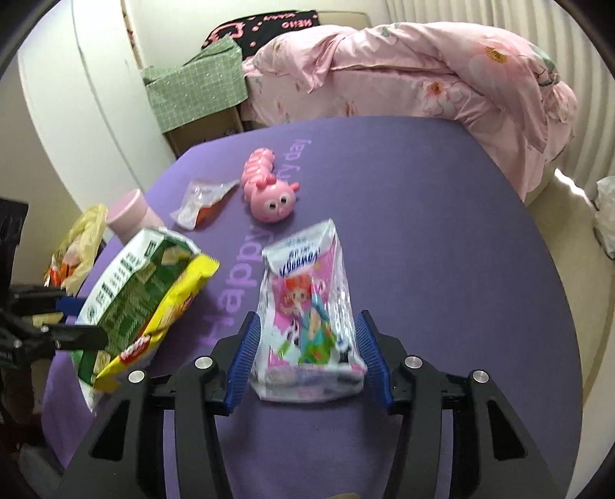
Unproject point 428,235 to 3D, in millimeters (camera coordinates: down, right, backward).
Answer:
(-17, 91, -163)

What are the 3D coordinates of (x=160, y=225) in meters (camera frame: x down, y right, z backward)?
(-0.034, -0.155, -0.212)

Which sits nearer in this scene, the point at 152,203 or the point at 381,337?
the point at 381,337

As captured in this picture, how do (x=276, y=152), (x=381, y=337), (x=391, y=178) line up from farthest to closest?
1. (x=276, y=152)
2. (x=391, y=178)
3. (x=381, y=337)

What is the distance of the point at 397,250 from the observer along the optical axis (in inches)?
6.36

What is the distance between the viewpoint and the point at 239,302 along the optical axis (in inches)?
6.28

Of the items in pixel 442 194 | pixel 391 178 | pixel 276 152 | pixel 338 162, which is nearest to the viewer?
pixel 442 194

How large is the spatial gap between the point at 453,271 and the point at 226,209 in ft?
0.712

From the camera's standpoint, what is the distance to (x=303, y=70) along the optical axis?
49.7 centimetres

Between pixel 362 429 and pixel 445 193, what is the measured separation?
0.660 feet

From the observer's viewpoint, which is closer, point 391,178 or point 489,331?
point 489,331

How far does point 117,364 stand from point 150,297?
50 millimetres

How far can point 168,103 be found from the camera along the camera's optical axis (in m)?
1.180

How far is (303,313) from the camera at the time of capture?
12.5cm

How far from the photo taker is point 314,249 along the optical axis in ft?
0.462

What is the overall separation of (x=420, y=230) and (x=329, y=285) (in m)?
0.091

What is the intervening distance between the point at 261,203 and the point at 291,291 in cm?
8.3

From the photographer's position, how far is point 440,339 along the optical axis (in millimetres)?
115

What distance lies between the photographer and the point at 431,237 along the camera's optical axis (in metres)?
0.162

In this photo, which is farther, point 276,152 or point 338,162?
point 276,152

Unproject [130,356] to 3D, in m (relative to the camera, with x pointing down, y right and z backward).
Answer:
(0.057, -0.102, -0.100)

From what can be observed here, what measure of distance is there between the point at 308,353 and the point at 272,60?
90.5 centimetres

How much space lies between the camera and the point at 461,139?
254 millimetres
